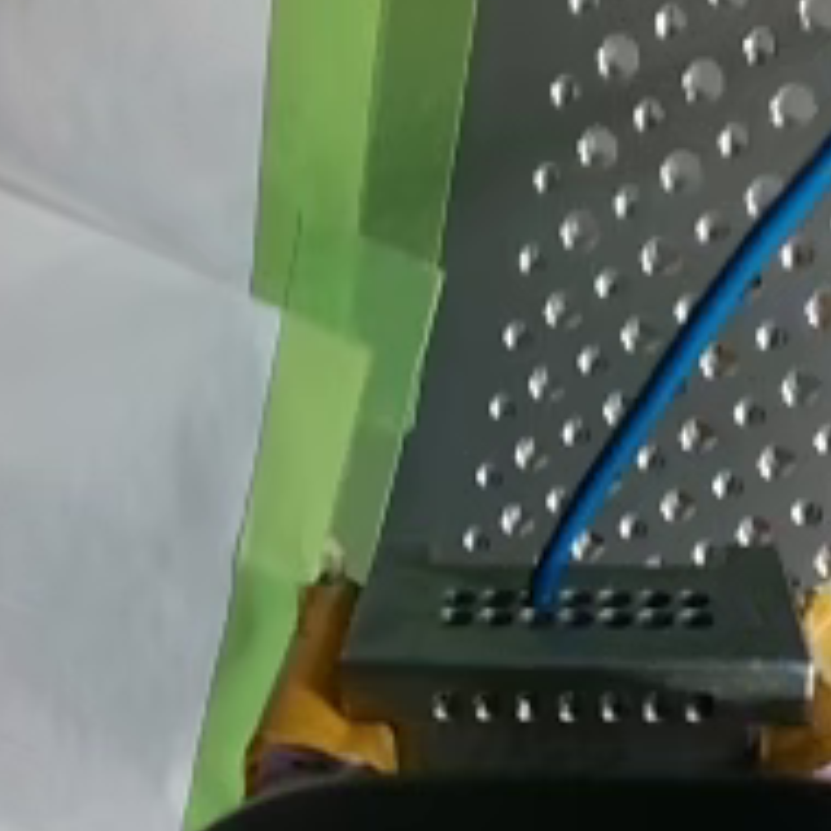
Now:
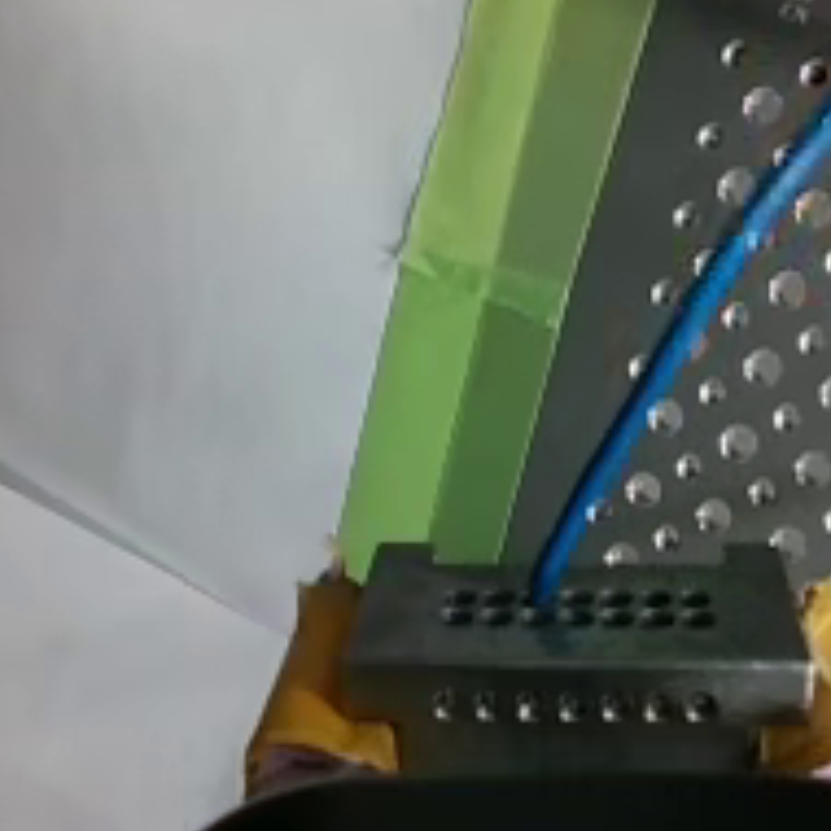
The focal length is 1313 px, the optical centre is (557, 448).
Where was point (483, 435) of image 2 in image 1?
[425, 11]
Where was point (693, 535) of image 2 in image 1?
[686, 108]
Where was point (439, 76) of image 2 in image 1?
out of view
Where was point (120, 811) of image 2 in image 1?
[77, 485]
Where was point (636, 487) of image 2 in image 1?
[615, 57]
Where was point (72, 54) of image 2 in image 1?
out of view
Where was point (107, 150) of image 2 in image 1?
out of view
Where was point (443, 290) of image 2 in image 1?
out of view
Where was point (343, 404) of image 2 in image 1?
out of view
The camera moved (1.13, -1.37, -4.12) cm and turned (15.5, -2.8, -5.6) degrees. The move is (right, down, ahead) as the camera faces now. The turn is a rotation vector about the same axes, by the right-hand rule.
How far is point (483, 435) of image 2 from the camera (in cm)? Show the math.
Match in image 1: (425, 11)
Lens distortion: small
Without the rotation = (425, 11) rotated by (-15.5, 2.8, 5.6) degrees = (519, 375)
Parallax in y = 375 − 435 = -60 px
Pixels from centre = 375 − 448 = -73 px
Depth = (focal length × move down − pixels from centre × move ahead) ÷ parallax = (1313 × (-1.37) − (-73) × (-4.12)) ÷ (-60) = (-1798.81 − 300.76) ÷ (-60) = -2099.57 ÷ (-60) = 35.0 cm
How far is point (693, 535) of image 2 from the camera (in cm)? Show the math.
Match in image 1: (686, 108)
Lens distortion: small
Without the rotation = (686, 108) rotated by (-15.5, 2.8, 5.6) degrees = (761, 486)
Parallax in x = 761 − 693 = 68 px
Pixels from centre = 761 − 557 = 204 px
Depth = (focal length × move right − pixels from centre × move ahead) ÷ parallax = (1313 × 1.13 − 204 × (-4.12)) ÷ 68 = (1483.69 − (-840.48)) ÷ 68 = 2324.17 ÷ 68 = 34.2 cm
